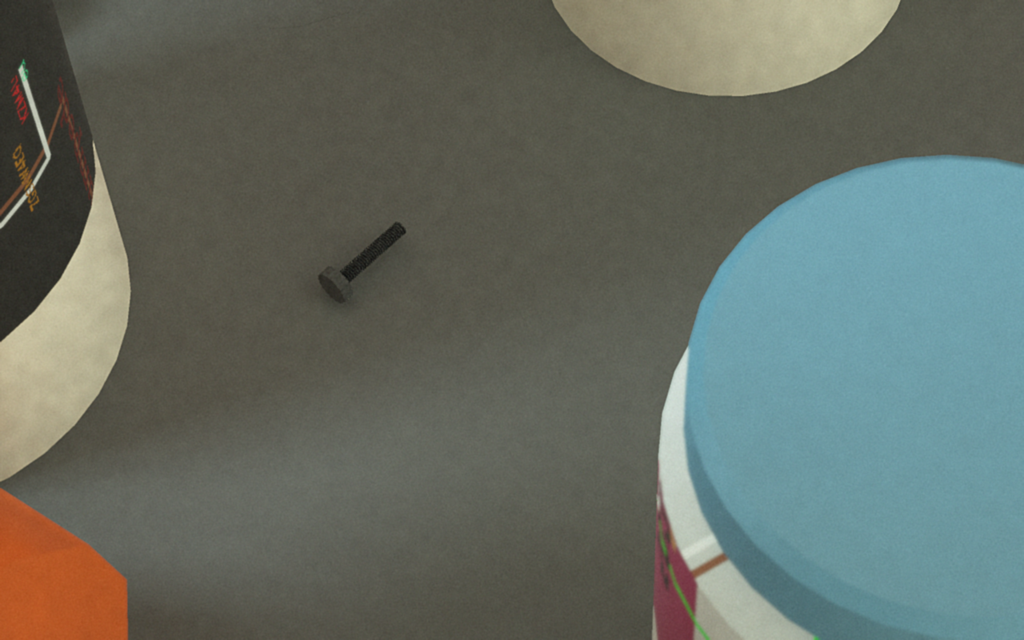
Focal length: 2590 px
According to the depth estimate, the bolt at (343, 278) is 48.5 centimeters from the camera.
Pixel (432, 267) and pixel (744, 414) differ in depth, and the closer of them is pixel (744, 414).
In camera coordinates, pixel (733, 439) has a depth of 29.8 centimeters.
